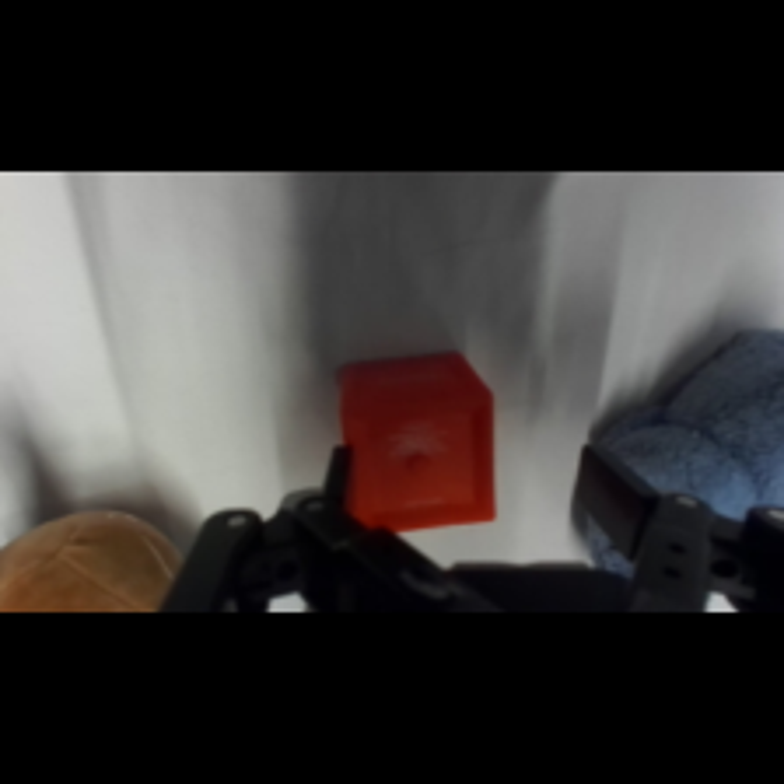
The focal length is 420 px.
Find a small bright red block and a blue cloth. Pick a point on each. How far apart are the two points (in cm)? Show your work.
Small bright red block: at (418, 435), depth: about 16.3 cm
Blue cloth: at (715, 439), depth: about 17.3 cm
Difference in the image plane: about 12.2 cm
Depth difference = 17.3 - 16.3 = 1.0 cm
Straight-line distance = sqrt(difference in the image plane^2 + depth difference^2) = sqrt(12.2^2 + 1.0^2) = 12.2 cm
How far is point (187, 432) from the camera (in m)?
0.208
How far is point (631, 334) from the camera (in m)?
0.202
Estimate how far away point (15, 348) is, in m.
0.189
